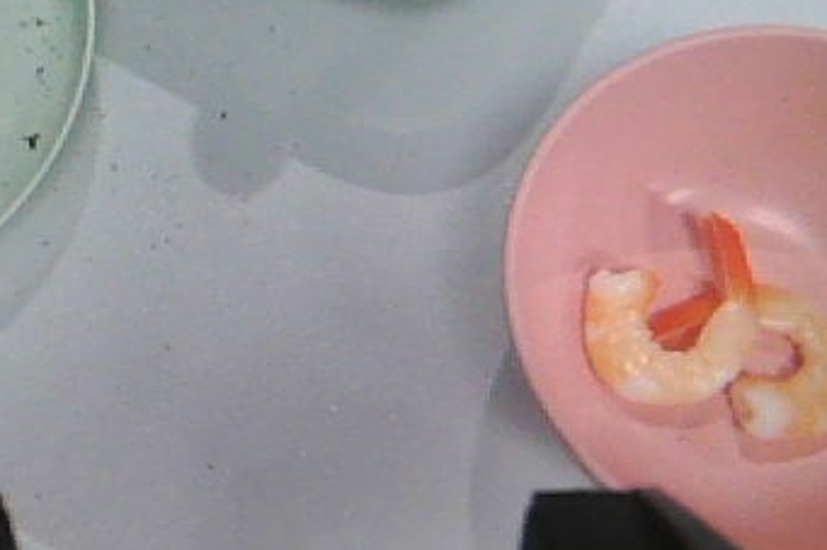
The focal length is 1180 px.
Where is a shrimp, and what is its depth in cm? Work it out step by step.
Position in the image: (811, 403)
Edges: (784, 440), (819, 311)
Apparent size = sqrt((819 - 784)^2 + (440 - 311)^2) = 134 px
Actual size: about 3.7 cm
Distance from the camera = focal length * actual size / apparent size = 1180 * 3.7 / 134 = 32.6 cm
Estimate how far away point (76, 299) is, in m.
0.341
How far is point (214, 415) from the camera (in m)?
0.329
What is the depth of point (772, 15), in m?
0.363
